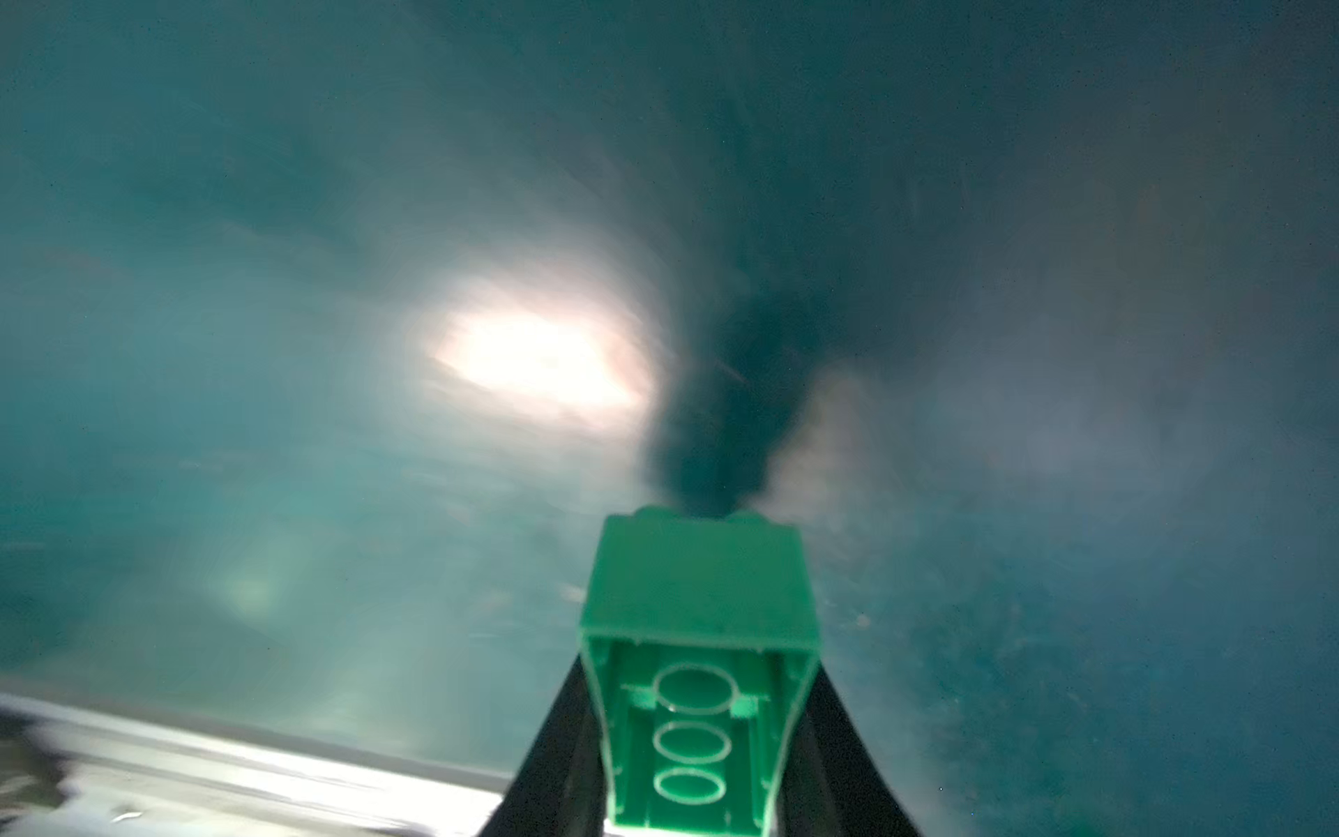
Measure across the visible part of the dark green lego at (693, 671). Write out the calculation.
Real span ≈ 3.2 cm
Edge pixels: (584, 666), (813, 677)
Span in the image = √((813 − 584)² + (677 − 666)²) = 229 px
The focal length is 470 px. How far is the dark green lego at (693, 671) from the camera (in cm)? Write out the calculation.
Depth = focal length × real span / span in the image = 470 × 3.2 / 229 = 6.6 cm
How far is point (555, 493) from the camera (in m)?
0.125
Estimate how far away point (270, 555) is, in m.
0.149
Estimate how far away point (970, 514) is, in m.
0.115
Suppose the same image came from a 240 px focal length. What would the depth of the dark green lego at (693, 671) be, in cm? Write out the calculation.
Depth = focal length × real span / span in the image = 240 × 3.2 / 229 = 3.4 cm
